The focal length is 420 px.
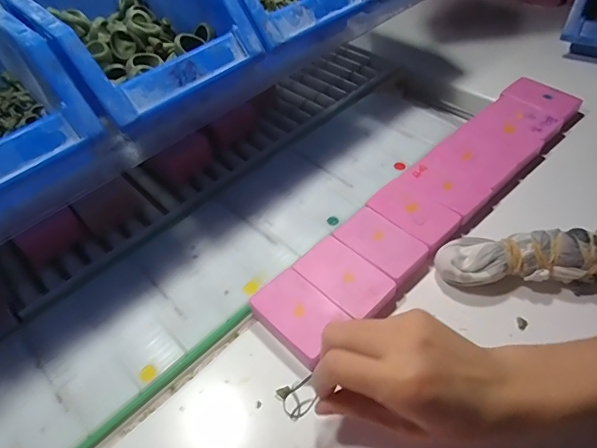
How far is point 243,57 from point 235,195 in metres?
0.136

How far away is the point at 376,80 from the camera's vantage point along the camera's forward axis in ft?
1.723

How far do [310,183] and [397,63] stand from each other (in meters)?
0.247

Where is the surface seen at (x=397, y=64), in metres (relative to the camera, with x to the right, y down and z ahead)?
(0.128, -0.205, 0.542)

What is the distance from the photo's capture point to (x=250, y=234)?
0.368m

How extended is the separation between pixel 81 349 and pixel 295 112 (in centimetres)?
33.2

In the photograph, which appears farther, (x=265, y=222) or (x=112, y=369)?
(x=265, y=222)

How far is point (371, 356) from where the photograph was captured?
220 millimetres

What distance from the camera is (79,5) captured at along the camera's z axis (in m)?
0.363

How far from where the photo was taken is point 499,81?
0.509 m

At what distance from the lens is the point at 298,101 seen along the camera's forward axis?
1.678 feet

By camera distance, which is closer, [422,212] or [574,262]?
[574,262]

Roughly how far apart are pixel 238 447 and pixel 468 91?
1.494 ft

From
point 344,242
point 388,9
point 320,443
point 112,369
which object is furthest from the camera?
point 388,9

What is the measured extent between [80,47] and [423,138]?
31.8 cm

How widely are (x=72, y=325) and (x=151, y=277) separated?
0.222 ft

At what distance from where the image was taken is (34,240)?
36.1 cm

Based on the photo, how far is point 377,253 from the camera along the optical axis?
13.17 inches

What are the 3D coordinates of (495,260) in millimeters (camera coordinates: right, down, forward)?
(146, 27, 312)

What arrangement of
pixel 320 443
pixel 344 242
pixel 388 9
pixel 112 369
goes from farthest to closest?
1. pixel 388 9
2. pixel 344 242
3. pixel 112 369
4. pixel 320 443

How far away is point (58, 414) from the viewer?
0.282 m

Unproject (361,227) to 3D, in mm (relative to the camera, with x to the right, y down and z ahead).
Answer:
(53, 3, 353)

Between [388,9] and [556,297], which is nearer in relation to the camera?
[556,297]
